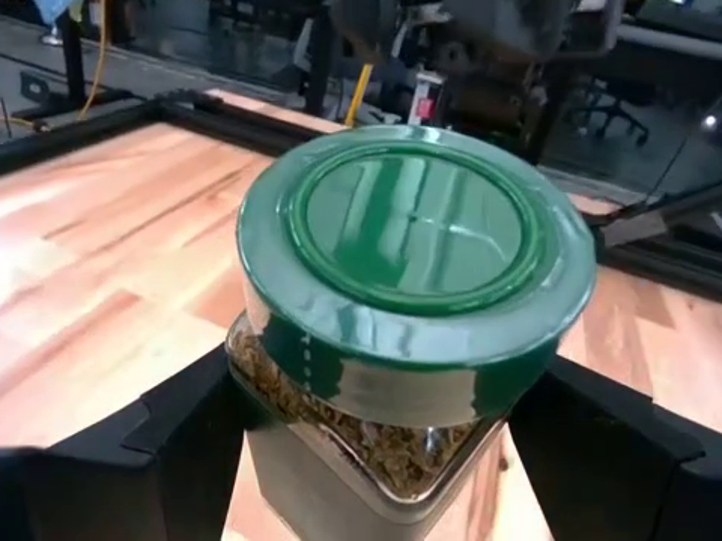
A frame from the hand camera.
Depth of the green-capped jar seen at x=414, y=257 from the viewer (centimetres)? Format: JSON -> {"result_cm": 7.0}
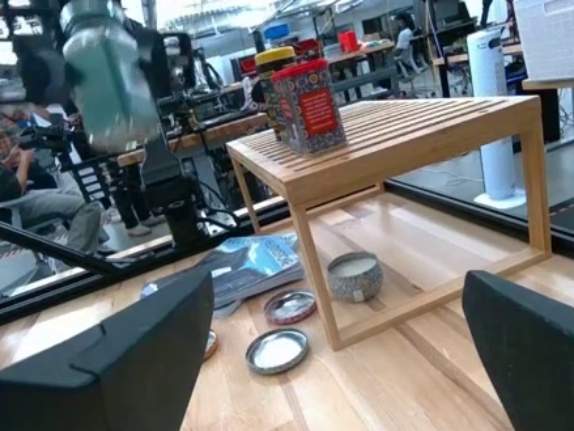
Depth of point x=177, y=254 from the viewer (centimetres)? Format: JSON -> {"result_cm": 74.6}
